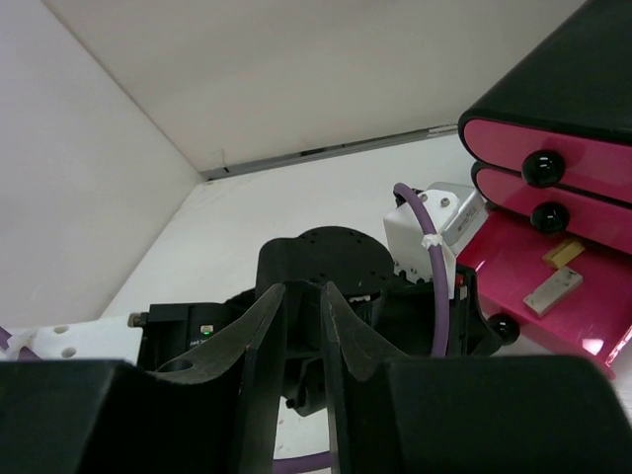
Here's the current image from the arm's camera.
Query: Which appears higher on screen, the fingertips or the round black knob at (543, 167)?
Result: The round black knob at (543, 167)
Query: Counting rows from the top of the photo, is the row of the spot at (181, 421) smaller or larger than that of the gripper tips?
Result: Larger
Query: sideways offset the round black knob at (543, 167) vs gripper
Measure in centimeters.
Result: Right by 18.1 centimeters
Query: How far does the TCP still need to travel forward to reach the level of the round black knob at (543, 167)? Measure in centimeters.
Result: 15.4 centimeters
